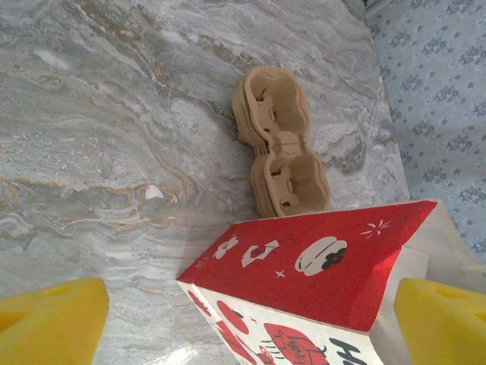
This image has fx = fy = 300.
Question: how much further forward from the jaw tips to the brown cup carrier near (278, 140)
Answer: 30.5cm.

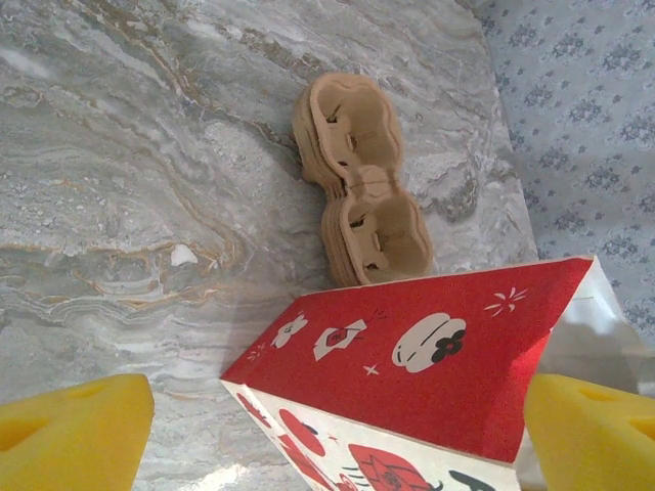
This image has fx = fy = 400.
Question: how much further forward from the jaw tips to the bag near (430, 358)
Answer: 7.7cm.

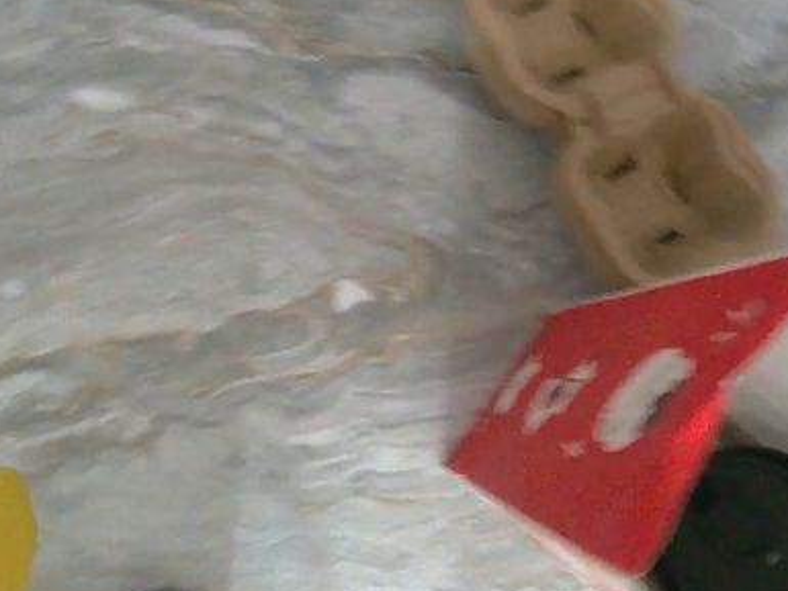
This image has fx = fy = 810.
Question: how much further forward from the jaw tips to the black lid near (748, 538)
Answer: 18.3cm.

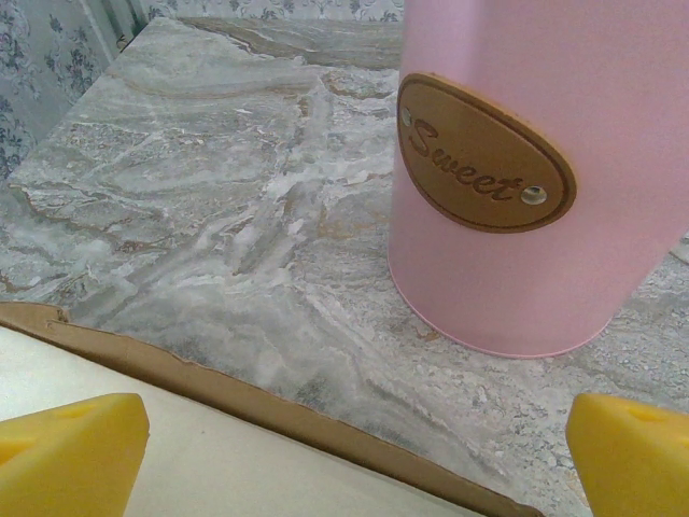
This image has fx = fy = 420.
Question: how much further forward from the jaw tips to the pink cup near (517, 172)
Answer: 3.3cm.

